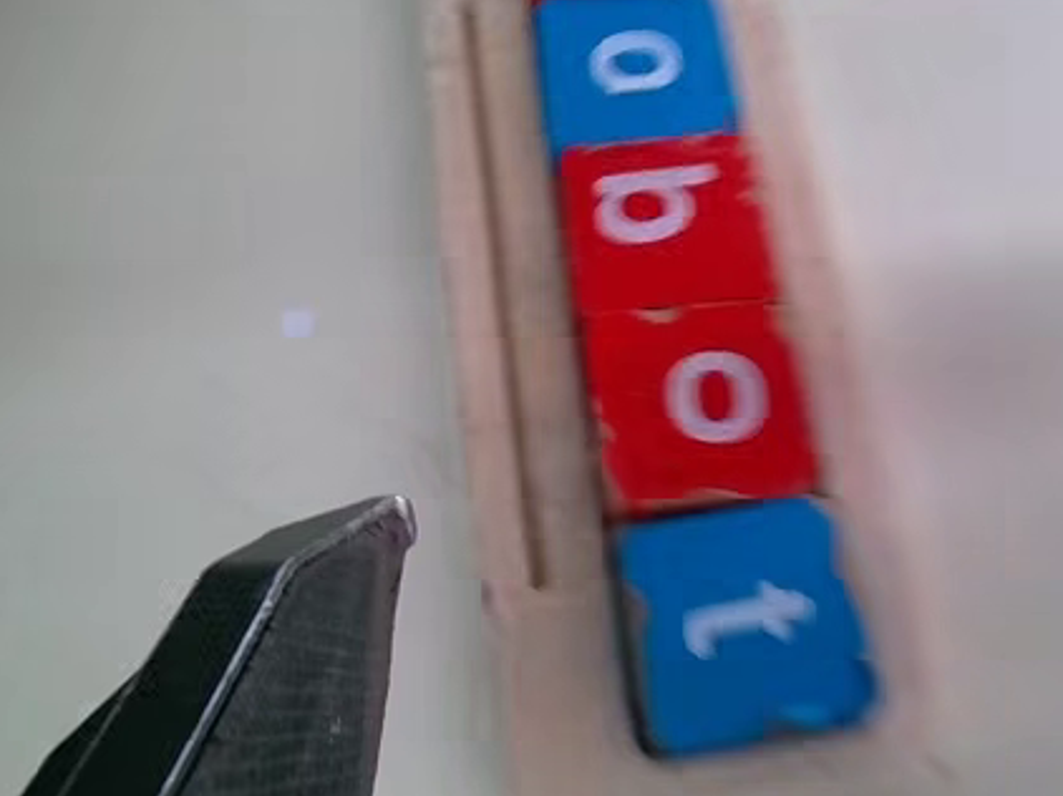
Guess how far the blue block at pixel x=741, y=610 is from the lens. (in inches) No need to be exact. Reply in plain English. In this image, the depth of the blue block at pixel x=741, y=610 is roughly 5 in.
